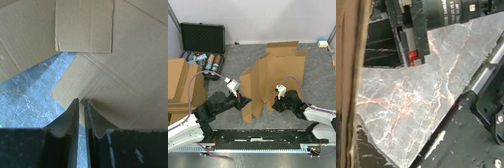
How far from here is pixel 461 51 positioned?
0.502 meters

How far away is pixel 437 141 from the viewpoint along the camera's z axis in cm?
42.5

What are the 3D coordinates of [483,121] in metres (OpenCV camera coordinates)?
(0.073, 0.045, 0.473)

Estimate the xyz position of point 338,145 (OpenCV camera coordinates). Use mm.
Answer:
(-24, 18, 108)

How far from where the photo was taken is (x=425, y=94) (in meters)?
0.439

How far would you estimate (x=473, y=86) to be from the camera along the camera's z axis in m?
0.493

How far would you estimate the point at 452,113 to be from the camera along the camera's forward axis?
459 millimetres

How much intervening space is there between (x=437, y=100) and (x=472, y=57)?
97 mm

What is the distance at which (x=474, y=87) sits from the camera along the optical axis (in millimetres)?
493

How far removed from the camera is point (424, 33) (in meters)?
0.311

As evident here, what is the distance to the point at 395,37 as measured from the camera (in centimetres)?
31.8

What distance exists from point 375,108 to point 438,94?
92 mm

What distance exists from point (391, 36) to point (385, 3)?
0.042 meters

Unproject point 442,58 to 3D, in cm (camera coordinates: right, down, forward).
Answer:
(2.6, -3.2, 47.6)

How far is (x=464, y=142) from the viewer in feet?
1.468
